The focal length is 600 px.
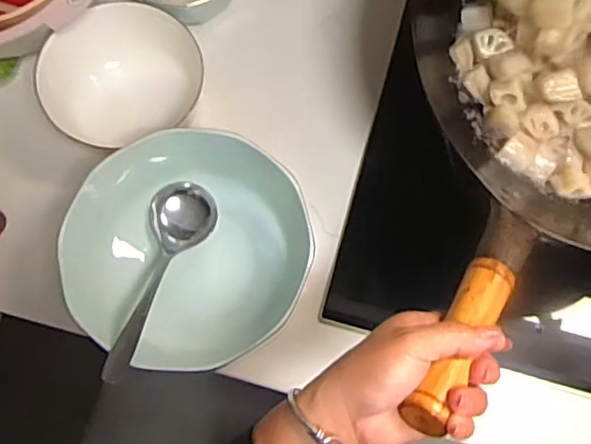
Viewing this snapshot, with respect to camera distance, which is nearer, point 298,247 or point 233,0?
point 298,247

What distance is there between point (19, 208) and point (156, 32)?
0.220 m

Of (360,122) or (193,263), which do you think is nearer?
(193,263)

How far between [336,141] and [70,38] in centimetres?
27.5

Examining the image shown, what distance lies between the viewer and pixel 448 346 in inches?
13.45

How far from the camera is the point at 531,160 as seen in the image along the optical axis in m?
0.504

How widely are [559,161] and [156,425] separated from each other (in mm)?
994

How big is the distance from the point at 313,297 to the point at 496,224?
8.19 inches

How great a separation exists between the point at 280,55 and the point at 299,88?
4.5 centimetres

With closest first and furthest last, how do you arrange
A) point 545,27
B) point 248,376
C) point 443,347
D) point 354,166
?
point 443,347 → point 545,27 → point 248,376 → point 354,166

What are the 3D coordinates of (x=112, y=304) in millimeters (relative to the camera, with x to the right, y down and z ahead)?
(-165, 74, 544)

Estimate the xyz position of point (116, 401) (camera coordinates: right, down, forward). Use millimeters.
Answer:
(-358, 357, 1208)

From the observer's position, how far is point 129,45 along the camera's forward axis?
23.17 inches

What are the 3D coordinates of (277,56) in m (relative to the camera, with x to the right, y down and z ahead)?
(-0.019, -0.181, 0.653)

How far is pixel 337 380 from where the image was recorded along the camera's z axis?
343mm

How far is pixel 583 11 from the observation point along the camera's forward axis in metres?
0.456

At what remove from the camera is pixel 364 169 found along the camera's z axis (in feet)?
1.978

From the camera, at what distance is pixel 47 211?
2.013 feet

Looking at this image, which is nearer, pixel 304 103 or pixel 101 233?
pixel 101 233

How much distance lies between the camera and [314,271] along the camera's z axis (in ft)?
1.894

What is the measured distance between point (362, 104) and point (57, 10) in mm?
309

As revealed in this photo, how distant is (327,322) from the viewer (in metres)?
0.576

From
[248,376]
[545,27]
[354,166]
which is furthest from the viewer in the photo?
[354,166]
